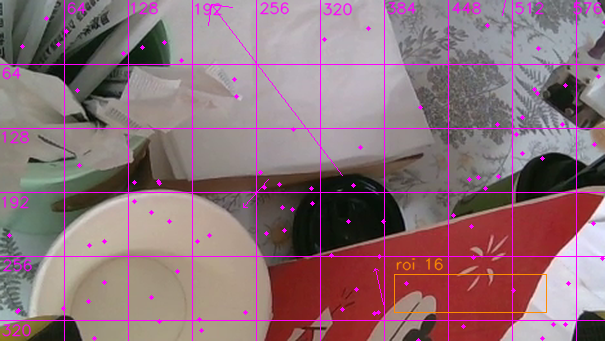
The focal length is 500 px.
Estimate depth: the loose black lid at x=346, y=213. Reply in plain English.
In this image, the depth of the loose black lid at x=346, y=213 is roughly 14.9 inches.
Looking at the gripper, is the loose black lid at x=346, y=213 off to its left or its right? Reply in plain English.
From the hand's current position, the loose black lid at x=346, y=213 is to the right.
